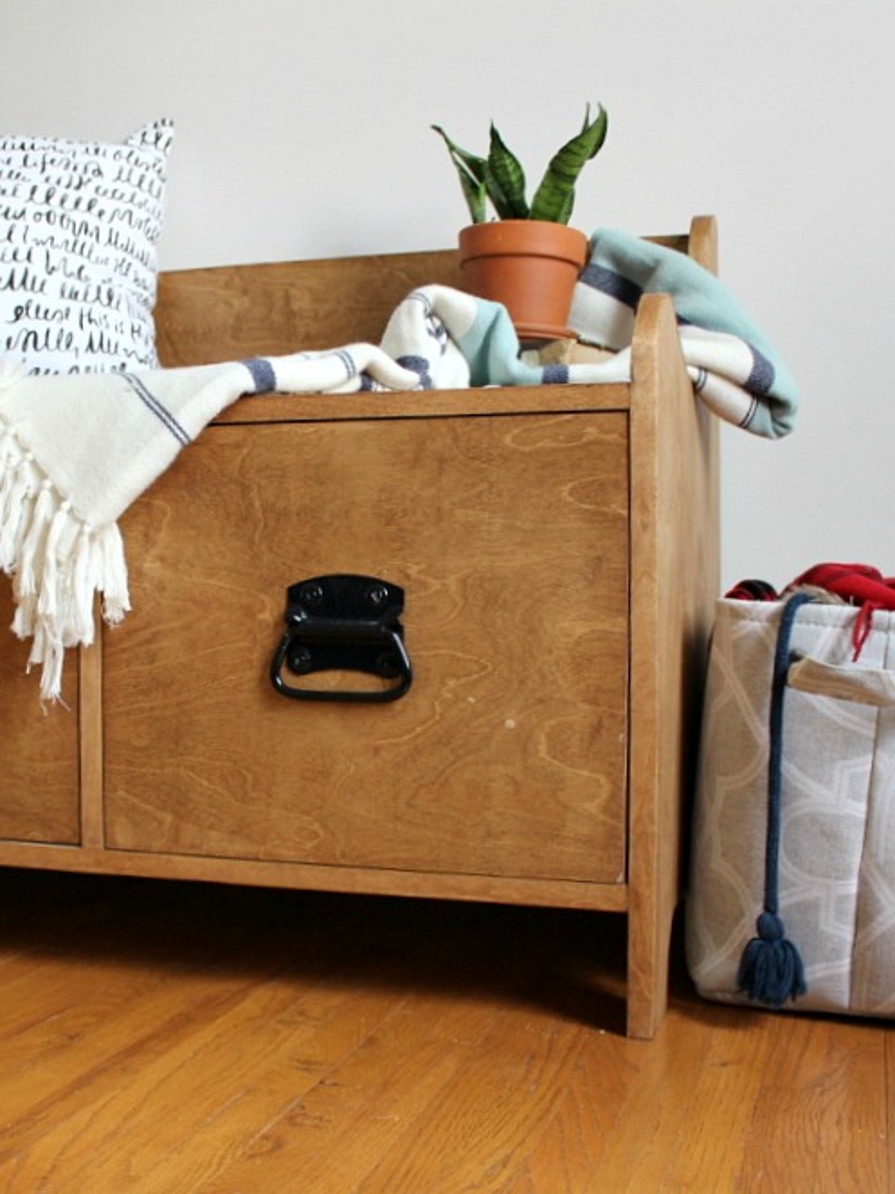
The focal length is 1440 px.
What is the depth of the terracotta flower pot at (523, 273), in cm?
133.0
